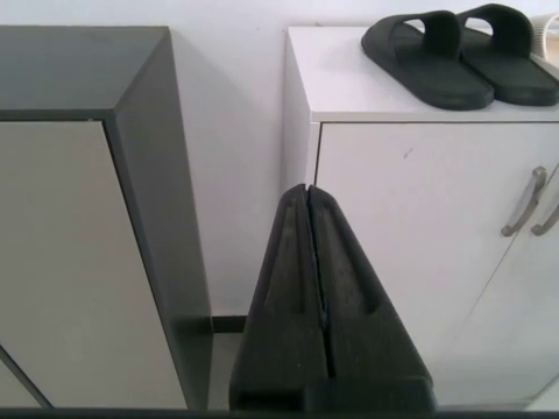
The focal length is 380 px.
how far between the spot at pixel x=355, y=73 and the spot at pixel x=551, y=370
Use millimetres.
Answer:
642
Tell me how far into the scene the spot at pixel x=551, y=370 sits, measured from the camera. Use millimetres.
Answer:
651
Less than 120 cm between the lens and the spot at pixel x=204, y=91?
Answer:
Yes.
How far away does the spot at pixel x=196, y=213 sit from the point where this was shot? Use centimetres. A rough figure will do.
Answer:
68
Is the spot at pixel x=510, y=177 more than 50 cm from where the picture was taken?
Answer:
No.
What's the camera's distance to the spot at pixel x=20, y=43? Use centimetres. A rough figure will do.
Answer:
41
